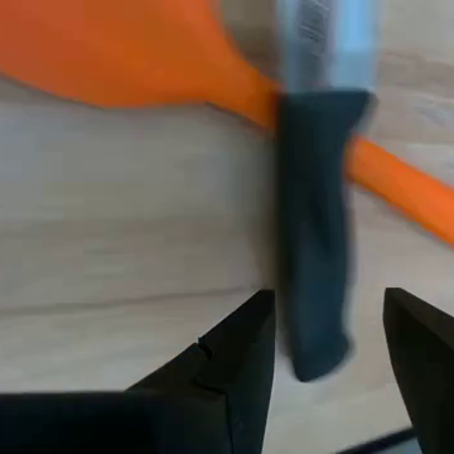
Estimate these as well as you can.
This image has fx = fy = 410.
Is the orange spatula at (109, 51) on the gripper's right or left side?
left
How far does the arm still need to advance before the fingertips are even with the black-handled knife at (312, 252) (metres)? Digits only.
0.012
